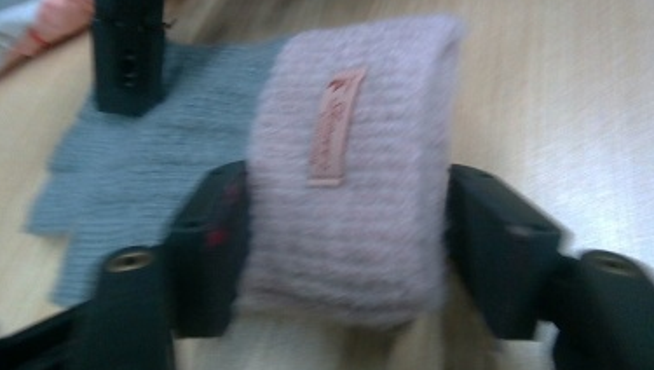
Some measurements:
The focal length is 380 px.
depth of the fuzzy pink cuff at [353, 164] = 0.089 m.
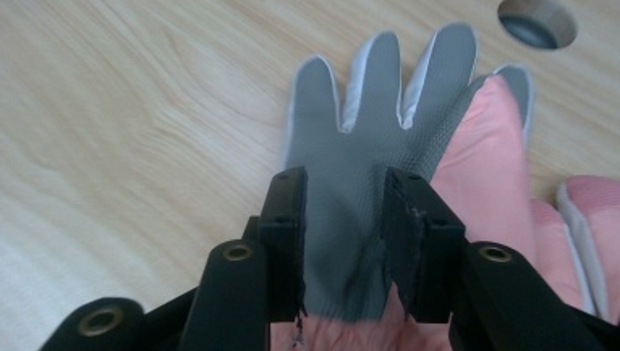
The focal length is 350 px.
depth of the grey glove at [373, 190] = 0.118 m.
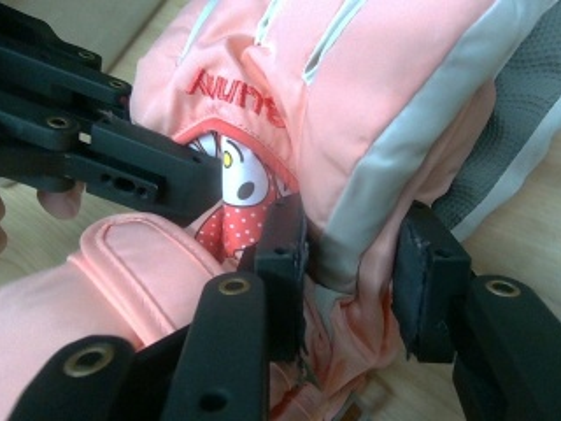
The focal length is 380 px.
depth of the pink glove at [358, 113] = 0.075 m.
